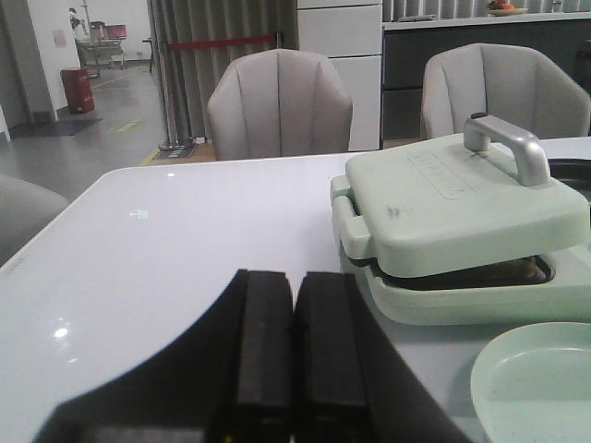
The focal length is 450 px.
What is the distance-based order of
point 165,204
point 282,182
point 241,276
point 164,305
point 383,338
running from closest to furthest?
point 383,338, point 241,276, point 164,305, point 165,204, point 282,182

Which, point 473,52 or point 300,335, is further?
point 473,52

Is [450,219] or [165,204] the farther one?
[165,204]

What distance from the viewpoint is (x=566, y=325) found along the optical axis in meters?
0.368

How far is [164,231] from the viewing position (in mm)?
642

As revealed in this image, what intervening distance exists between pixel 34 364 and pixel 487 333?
395 mm

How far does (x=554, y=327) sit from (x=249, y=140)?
1.335 meters

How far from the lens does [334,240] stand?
57.9 cm

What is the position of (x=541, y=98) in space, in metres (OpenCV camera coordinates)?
(0.709, -0.297, 1.321)

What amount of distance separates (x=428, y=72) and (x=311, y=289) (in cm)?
133.6

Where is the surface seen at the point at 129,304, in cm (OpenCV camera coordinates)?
(-17.5, 10.8, 47.8)

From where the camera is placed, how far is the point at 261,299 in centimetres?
10.5

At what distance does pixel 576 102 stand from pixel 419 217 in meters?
1.150

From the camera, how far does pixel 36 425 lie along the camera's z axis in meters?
0.338

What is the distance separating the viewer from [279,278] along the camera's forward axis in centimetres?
11.7

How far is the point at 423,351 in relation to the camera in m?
0.383

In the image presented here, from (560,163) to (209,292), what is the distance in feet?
1.500

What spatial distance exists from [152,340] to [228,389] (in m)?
0.381

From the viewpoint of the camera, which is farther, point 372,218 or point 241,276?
point 372,218

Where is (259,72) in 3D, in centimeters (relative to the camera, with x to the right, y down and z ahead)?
(-12.7, -44.8, 158.1)

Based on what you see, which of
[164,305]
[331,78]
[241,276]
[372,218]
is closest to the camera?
[241,276]

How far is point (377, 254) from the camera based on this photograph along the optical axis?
375mm

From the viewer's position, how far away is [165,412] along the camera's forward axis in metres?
0.062
